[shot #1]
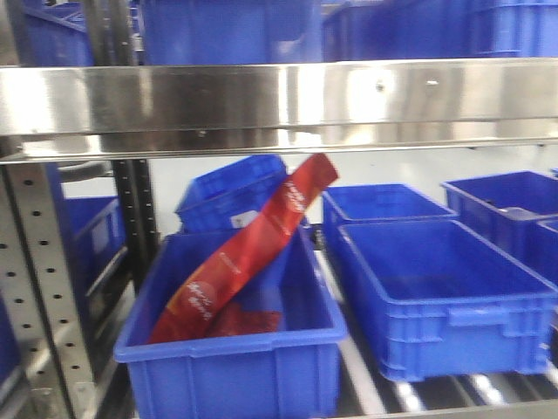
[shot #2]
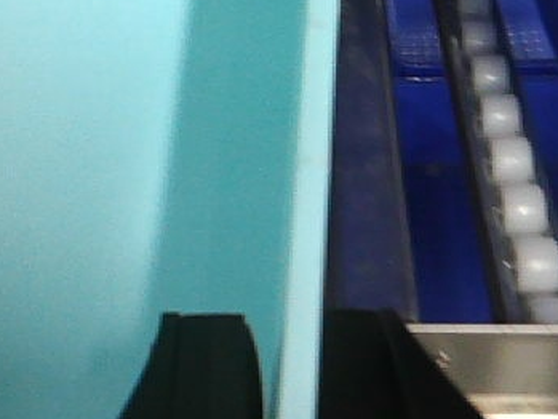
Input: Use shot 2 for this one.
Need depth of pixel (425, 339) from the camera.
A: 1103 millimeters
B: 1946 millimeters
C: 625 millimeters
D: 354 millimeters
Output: D
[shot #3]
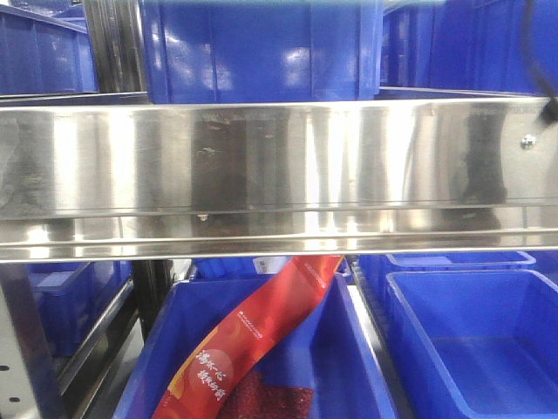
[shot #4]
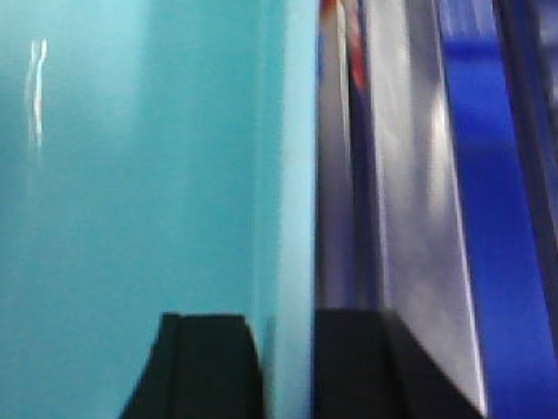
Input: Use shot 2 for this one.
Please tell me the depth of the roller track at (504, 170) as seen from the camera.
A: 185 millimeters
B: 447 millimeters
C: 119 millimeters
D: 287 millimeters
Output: B
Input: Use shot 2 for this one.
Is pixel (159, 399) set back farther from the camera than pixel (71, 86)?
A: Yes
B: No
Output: B
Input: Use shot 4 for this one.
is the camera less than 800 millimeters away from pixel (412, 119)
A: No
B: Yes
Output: B
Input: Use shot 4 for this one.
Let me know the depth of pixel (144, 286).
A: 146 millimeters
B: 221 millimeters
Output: B
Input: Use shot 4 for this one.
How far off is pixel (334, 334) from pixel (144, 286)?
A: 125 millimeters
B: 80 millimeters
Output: A
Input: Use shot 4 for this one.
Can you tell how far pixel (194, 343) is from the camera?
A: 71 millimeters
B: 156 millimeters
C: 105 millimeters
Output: C
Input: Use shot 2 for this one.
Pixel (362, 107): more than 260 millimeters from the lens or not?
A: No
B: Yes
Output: B
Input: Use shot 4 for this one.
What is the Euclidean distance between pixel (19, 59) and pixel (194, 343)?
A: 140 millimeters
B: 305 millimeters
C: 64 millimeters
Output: A
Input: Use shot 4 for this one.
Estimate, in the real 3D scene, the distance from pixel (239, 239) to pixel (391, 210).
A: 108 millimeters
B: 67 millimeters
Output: A
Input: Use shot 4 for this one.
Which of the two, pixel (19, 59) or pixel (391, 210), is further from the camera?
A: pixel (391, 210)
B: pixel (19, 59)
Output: A
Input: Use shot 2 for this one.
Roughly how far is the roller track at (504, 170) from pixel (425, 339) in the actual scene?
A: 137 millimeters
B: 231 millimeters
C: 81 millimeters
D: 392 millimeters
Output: A
